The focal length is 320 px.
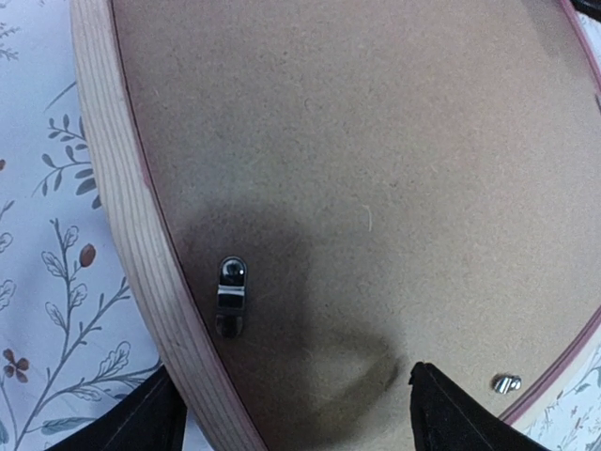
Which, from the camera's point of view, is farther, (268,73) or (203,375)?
(268,73)

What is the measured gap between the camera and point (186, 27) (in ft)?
0.33

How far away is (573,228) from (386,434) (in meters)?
0.16

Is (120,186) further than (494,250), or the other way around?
(494,250)

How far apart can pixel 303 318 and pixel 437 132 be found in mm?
90

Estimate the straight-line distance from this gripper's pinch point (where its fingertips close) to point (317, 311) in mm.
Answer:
25

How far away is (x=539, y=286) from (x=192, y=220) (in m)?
0.17

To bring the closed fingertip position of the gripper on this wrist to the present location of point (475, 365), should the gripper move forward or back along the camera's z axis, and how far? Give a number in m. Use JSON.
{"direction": "forward", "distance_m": 0.025}

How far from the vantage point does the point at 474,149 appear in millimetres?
124

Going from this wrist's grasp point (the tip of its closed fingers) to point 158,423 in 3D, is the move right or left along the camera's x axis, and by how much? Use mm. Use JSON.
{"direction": "left", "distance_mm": 39}

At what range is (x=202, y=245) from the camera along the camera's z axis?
9.6 cm

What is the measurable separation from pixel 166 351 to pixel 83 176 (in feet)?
0.21

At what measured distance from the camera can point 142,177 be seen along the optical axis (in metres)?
0.08

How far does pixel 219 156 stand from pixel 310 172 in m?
0.03

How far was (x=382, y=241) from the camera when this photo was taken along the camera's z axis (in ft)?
0.36

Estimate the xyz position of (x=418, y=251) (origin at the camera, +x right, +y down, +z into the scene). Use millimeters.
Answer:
(45, 11, 114)

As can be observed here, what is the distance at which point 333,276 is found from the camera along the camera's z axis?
10.5 cm

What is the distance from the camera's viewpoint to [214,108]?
101 mm

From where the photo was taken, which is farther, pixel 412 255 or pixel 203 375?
pixel 412 255

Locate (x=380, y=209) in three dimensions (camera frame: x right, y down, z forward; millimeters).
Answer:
(30, -4, 111)

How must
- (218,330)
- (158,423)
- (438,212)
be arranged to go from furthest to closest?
1. (438,212)
2. (218,330)
3. (158,423)

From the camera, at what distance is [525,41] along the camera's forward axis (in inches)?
5.67

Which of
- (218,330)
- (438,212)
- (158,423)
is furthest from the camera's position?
(438,212)

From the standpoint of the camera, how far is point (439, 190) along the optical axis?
0.12m

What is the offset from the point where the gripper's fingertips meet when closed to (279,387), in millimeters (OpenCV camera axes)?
(-7, 4, 4)

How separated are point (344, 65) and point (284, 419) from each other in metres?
0.13

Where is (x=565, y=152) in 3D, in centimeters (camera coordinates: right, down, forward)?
(16.2, -4.1, 14.4)
